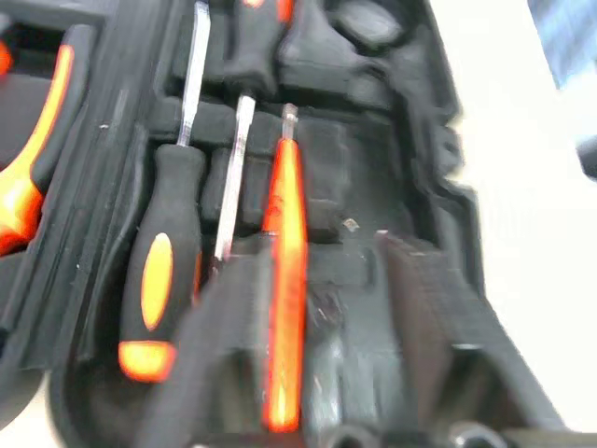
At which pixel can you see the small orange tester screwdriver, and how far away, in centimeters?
284,281, 13.5 centimetres
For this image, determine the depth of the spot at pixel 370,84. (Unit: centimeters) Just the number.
18.3
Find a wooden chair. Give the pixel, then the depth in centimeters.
not found
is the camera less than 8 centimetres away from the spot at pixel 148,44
no
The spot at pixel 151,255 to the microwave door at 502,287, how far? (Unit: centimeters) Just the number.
no microwave door in this image
